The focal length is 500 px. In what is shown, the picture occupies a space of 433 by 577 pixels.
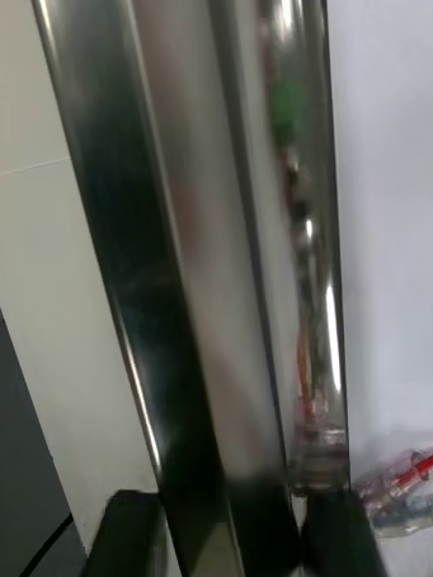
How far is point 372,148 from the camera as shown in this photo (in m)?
0.078

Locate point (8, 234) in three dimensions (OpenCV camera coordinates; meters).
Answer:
(-0.045, -0.012, 0.109)

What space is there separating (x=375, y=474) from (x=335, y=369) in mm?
28

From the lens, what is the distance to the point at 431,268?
84 millimetres

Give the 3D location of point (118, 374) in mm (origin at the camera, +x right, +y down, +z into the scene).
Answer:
(-22, 19, 117)

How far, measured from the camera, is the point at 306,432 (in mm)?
98

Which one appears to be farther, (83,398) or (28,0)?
(83,398)

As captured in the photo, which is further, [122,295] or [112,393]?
[112,393]

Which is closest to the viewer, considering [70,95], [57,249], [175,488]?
[70,95]

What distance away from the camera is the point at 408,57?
7.1 centimetres

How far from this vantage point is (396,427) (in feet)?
0.324

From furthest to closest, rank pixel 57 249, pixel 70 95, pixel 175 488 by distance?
1. pixel 57 249
2. pixel 175 488
3. pixel 70 95

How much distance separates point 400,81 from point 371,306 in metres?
0.038

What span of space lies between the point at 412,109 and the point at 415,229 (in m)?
0.019

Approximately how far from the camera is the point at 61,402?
126 mm

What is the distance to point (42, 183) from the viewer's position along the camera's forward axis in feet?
0.331

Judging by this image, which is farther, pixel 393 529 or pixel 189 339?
pixel 393 529

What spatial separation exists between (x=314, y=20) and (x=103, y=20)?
32mm

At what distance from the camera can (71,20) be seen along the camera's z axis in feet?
0.180

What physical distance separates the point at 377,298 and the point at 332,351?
0.013 meters

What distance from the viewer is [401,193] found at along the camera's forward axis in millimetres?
80

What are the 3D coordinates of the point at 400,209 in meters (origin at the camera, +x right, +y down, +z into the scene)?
(0.030, -0.013, 0.081)
